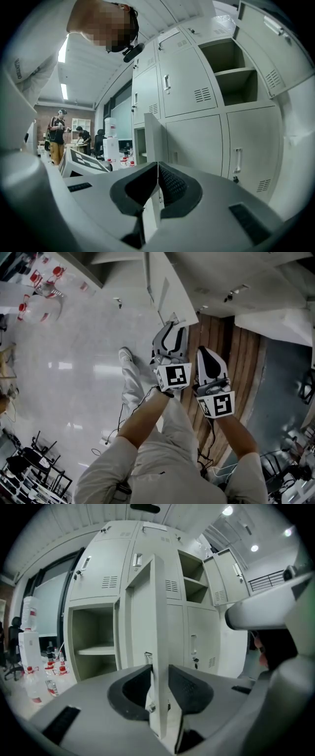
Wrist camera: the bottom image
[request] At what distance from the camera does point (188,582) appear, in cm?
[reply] 47.1
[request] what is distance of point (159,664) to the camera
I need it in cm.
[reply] 9.2
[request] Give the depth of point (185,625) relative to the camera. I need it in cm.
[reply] 36.1
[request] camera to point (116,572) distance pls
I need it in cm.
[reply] 26.8
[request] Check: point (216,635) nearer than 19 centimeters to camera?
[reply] No
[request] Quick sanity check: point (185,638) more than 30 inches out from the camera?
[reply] No
